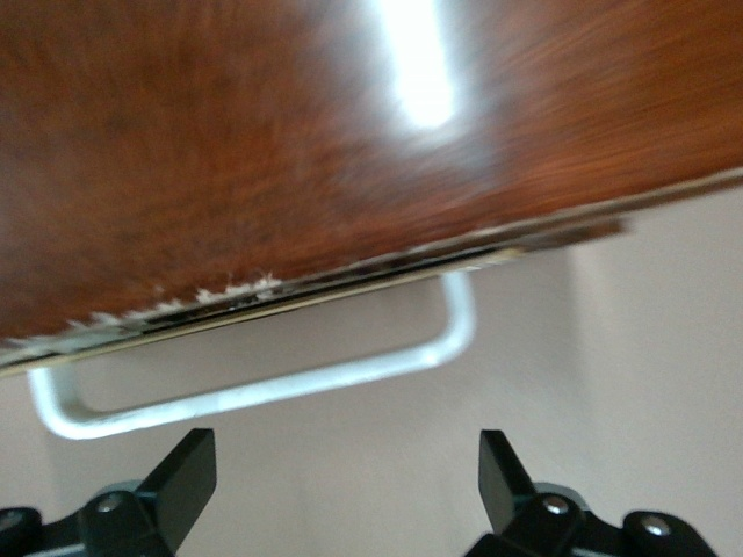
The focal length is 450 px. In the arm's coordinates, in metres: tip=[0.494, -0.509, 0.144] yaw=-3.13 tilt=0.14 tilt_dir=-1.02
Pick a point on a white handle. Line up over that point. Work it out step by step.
White handle: at (63, 412)
Going straight down, the gripper lands at: (377, 380)
Offset right in the picture ~ -0.107 m
Offset up in the picture ~ 0.015 m, after correcting for the viewing angle (in raw pixels, the point is below the landing spot)
Picture right, in the arm's axes = (cos(yaw), sin(yaw)) = (cos(-3.13), sin(-3.13)) = (-1.000, -0.012)
Picture up, in the arm's axes = (-sin(yaw), cos(yaw)) = (0.012, -1.000)
Move = offset right * picture right + offset up * picture up = -0.107 * (-1.000, -0.012) + 0.015 * (0.012, -1.000) = (0.107, -0.014) m
Target = tip + move = (0.494, -0.509) + (0.107, -0.014) = (0.601, -0.523) m
Distance to move = sqrt(0.107**2 + (-0.014)**2) = 0.108 m
Lined up to begin with (within 0.02 m)? 0.108 >= 0.02, so no
